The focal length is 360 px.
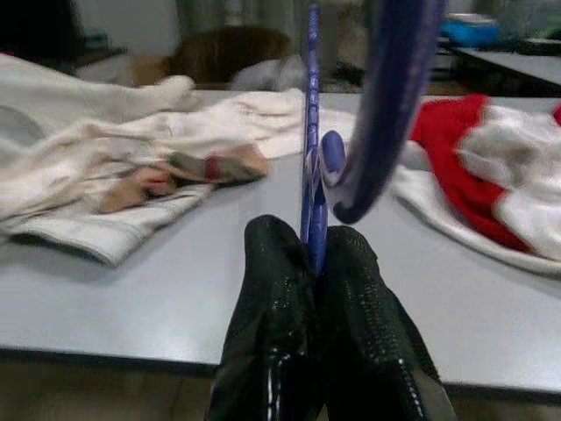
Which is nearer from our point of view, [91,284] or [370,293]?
[370,293]

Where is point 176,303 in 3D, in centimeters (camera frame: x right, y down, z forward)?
(-7.9, 7.1, 27.1)

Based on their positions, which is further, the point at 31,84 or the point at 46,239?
the point at 31,84

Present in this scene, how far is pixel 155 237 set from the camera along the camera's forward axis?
0.340 m

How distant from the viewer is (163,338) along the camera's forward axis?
24.5 centimetres

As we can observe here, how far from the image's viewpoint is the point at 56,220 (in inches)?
12.44

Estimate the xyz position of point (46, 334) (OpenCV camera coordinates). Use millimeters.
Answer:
(-162, 87, 246)

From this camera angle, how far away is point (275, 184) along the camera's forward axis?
43.2cm

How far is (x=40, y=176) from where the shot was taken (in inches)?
13.58

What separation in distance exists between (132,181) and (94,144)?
0.214 feet

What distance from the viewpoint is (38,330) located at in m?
0.249

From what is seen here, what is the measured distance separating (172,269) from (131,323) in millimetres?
58

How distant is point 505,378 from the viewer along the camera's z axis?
8.62 inches

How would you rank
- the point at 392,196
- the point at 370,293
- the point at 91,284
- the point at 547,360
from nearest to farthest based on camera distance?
the point at 370,293
the point at 547,360
the point at 91,284
the point at 392,196

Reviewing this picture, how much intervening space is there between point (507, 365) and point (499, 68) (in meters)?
1.145

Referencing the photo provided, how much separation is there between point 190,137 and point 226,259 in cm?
18.0

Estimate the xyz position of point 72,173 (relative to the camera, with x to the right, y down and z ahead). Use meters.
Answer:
(-0.211, -0.037, 0.360)

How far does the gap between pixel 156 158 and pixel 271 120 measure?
0.257 metres

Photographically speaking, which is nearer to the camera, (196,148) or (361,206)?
(361,206)

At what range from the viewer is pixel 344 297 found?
0.218ft

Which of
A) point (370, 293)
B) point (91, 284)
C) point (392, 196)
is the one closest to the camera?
point (370, 293)

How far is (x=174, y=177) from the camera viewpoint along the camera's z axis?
385 mm

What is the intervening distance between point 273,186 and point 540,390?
0.302 m
